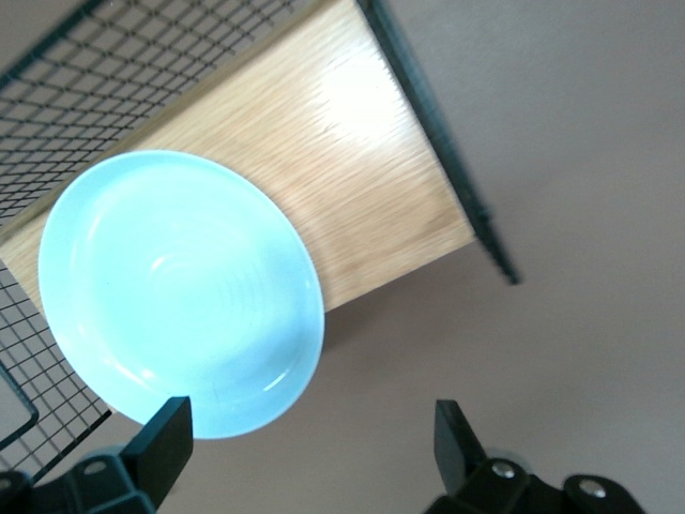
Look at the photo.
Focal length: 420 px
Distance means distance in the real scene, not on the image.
How far is it from the spot at 420,252 over to the spot at 562,47? -> 237 millimetres.
How far is it from the spot at 90,490 over to the spot at 110,497? -> 7 millimetres.
How far is it from the spot at 353,455 over to the spot at 338,284? -> 306 millimetres.
Tell me the distance between the camera and the spot at 562,47. -> 335 millimetres.
Tell me the distance between the camera and the spot at 110,497. -> 95 millimetres.
